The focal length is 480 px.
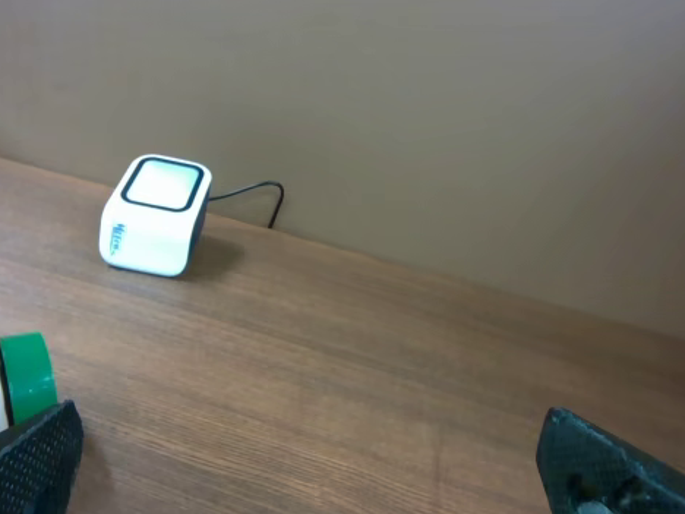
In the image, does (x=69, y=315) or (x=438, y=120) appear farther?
(x=438, y=120)

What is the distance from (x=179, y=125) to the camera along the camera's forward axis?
0.588 m

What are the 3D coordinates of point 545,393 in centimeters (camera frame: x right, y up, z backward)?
(18.6, -12.5, -45.0)

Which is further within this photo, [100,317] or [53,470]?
[100,317]

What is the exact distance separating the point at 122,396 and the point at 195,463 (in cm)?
7.6

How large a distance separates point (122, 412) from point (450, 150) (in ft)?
1.435

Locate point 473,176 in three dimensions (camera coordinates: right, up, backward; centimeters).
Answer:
(15.4, 9.5, -57.2)

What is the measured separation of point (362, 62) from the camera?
53.3 centimetres

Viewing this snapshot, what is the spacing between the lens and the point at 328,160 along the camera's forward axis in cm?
58.5

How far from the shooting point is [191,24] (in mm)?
536

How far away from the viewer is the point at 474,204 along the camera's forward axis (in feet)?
1.923

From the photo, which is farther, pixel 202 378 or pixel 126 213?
pixel 126 213

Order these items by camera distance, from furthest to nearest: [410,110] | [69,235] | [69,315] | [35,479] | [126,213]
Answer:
1. [410,110]
2. [69,235]
3. [126,213]
4. [69,315]
5. [35,479]

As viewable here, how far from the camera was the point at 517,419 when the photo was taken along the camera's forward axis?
0.405 m

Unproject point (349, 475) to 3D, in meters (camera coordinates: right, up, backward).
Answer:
(0.004, -0.143, -0.311)

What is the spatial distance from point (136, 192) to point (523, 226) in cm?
44.5

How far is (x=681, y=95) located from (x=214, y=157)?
1.721 ft

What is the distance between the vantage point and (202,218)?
49.6cm

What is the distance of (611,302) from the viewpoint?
61.9 cm

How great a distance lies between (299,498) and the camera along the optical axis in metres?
0.286

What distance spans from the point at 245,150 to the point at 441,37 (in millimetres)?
262

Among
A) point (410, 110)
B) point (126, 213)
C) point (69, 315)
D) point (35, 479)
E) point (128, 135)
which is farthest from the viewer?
point (128, 135)

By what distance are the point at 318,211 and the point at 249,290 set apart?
174mm
